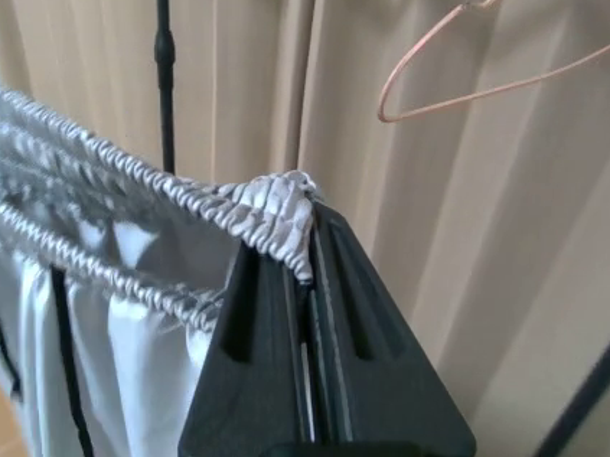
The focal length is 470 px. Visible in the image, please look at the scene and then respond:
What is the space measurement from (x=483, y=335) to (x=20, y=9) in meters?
1.341

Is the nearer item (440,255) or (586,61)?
(586,61)

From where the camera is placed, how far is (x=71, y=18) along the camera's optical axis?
3.511 ft

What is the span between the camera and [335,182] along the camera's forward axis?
939 mm

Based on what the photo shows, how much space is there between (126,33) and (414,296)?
84.6 cm

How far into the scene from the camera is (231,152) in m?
1.006

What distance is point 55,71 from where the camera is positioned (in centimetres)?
121.2

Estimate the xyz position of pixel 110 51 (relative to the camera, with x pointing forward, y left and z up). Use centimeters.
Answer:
(105.8, 45.6, 41.6)

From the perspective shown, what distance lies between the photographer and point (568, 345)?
33.71 inches

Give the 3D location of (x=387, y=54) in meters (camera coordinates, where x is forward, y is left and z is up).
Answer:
(0.780, -0.132, 0.284)

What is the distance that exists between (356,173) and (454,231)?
0.687ft

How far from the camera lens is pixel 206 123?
105.5 centimetres

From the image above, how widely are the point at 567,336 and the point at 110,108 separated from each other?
1.142 metres

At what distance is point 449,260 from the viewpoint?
91.9 centimetres

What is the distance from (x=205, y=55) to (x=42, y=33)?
1.732 feet

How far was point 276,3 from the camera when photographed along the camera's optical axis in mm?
812

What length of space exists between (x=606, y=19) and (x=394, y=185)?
38.4 cm

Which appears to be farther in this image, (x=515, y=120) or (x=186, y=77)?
(x=186, y=77)

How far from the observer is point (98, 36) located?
1049 mm

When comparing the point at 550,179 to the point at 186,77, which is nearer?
the point at 550,179

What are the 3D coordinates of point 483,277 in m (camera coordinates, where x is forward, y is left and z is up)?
(0.896, -0.328, -0.091)
